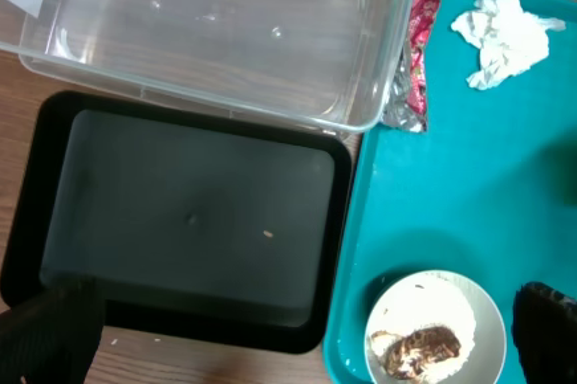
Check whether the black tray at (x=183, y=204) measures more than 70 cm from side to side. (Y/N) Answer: N
